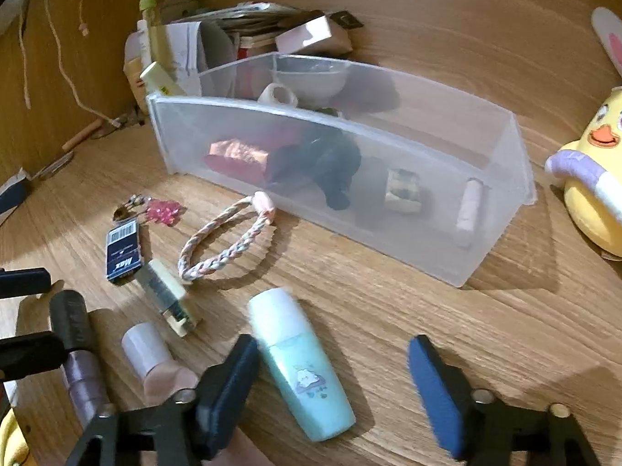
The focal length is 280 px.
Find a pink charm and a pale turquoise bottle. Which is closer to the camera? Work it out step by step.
Pink charm: pixel (162, 210), depth: about 18.0 cm
Pale turquoise bottle: pixel (312, 390), depth: about 10.3 cm
Depths: 10.3 < 18.0
Closer to the camera: pale turquoise bottle
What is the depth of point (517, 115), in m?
0.25
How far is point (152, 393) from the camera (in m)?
0.09
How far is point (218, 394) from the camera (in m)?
0.08
